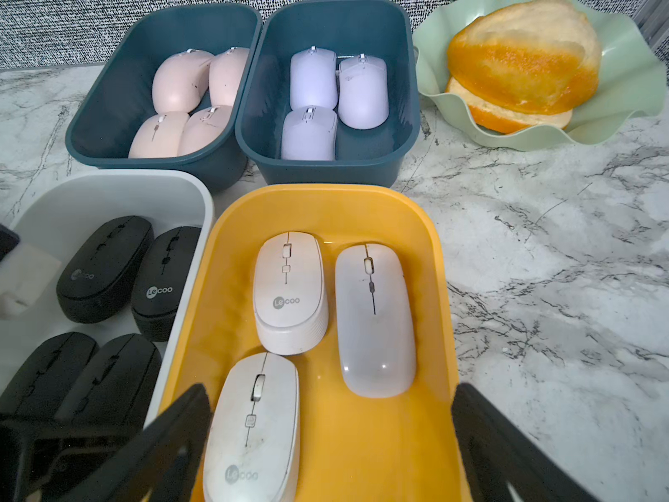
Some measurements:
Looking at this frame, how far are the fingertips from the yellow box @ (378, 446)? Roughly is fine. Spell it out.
One hundred thirty-four millimetres
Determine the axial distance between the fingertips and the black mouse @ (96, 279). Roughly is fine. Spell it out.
One hundred thirty-three millimetres
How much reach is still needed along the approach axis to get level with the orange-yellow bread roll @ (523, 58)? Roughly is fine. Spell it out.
Two hundred thirty-eight millimetres
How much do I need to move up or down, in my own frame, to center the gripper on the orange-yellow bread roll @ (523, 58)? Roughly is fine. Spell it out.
Up one hundred fifteen millimetres
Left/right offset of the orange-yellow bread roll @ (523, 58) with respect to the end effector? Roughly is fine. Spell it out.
Right one hundred seventy millimetres
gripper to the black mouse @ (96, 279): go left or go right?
Left
